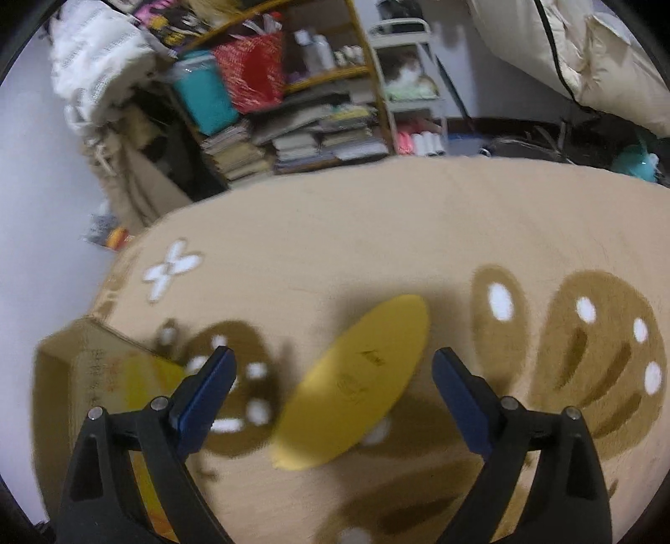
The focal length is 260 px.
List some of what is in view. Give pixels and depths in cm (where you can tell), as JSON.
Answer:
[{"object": "crowded bookshelf", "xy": [293, 126], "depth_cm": 79.0}, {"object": "box", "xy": [63, 377]}, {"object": "white trolley", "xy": [411, 96], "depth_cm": 63.2}]

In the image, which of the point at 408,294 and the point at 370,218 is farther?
the point at 370,218

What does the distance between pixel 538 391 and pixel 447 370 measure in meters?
0.090

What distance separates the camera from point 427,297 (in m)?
0.171

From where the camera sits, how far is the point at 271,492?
123 millimetres

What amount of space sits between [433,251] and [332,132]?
0.826 meters

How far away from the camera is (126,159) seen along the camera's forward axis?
666 millimetres

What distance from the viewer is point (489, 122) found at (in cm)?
87.1

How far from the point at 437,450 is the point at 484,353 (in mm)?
67

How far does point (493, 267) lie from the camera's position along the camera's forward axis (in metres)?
0.167

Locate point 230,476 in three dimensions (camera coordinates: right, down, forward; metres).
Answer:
(-0.074, 0.143, 0.134)

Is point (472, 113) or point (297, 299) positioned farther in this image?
point (472, 113)

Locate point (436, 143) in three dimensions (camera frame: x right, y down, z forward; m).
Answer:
(0.377, -0.492, 0.799)

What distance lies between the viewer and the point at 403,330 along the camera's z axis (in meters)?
0.161

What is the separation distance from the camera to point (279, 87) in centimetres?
61.2

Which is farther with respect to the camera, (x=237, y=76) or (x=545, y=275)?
(x=237, y=76)

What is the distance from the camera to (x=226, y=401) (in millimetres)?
166

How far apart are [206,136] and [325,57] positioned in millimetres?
514
